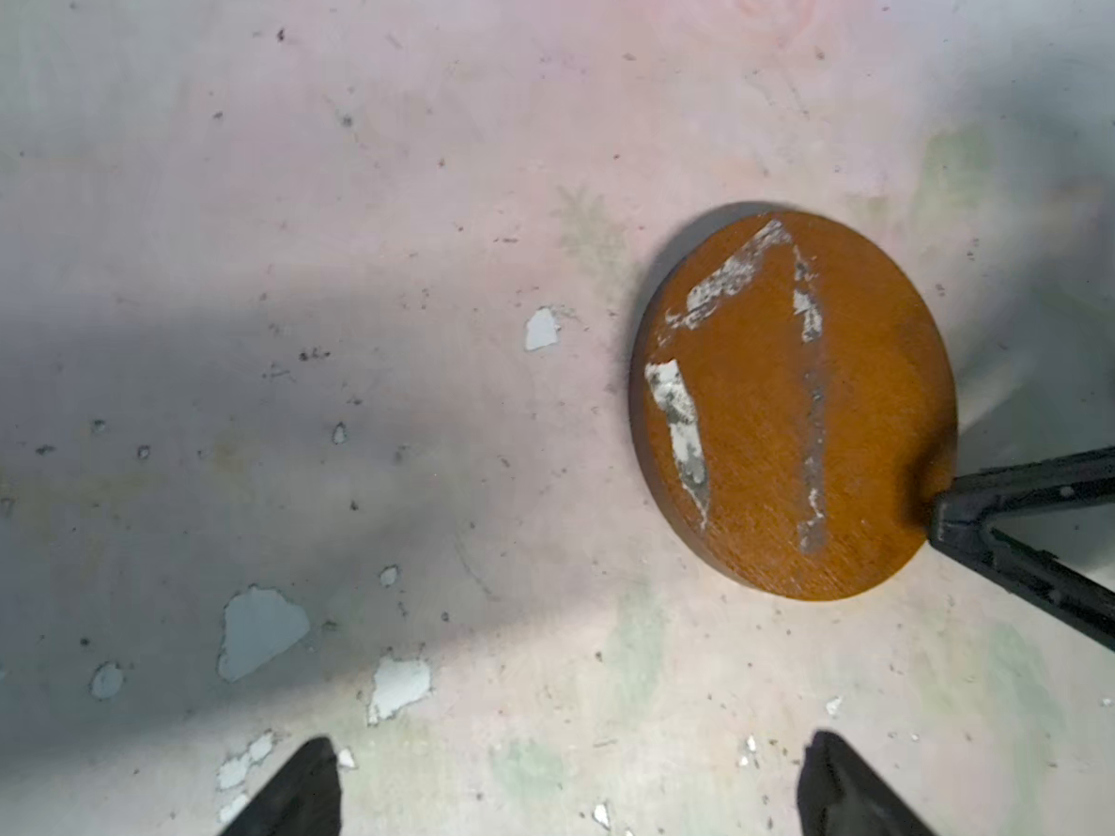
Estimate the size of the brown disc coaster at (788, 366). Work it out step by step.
True span ≈ 10.6 cm
Edge pixels: (792, 211), (792, 596)
Apparent span = 596 - 211 = 385 px
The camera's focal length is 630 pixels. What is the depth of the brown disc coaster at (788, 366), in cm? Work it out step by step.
Depth = focal length · true span / apparent span = 630 · 10.6 / 385 = 17.3 cm
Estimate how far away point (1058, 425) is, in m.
0.229
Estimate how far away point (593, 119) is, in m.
0.186
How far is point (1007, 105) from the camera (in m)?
0.240
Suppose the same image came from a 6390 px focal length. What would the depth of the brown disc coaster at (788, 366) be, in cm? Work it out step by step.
Depth = focal length · true span / apparent span = 6390 · 10.6 / 385 = 175.9 cm
